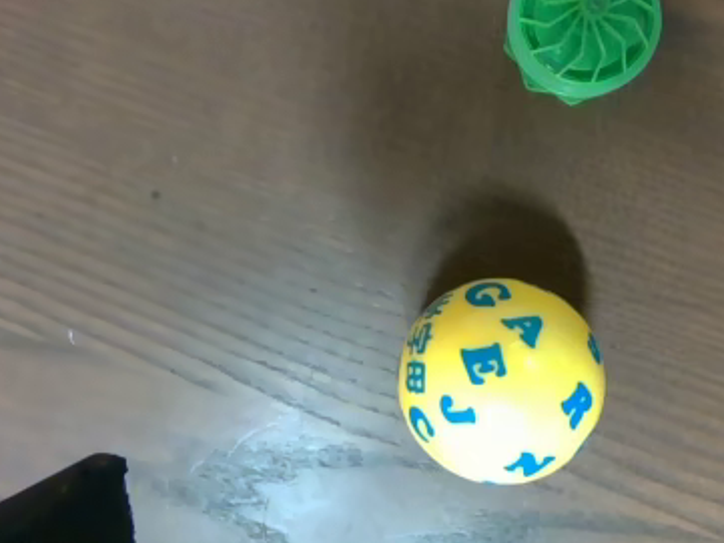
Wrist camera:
**To make more packing room between the gripper and the green ribbed disc, which direction should the green ribbed disc be pushed, as seen from the camera, right or left?
[A] right [B] left**
A

**If the gripper slid straight sideways into the green ribbed disc, which side of the green ribbed disc, as the camera sees it, would take the hit, left or right?
[A] right [B] left**
B

**In normalised coordinates running from -1 at the left edge to +1 at the right edge, is the yellow lettered ball's horizontal coordinate negative or positive?
[A] positive [B] negative**
A

